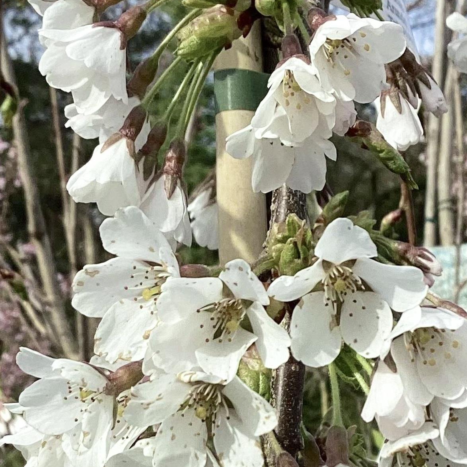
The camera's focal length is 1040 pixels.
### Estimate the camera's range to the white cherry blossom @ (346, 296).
approx. 9.7 inches

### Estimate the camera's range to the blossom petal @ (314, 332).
approx. 9.5 inches

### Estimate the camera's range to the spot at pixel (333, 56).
approx. 10.6 inches

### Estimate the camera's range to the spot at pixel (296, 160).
approx. 10.8 inches

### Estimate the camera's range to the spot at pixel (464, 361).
approx. 9.4 inches

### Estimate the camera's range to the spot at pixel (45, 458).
approx. 10.5 inches

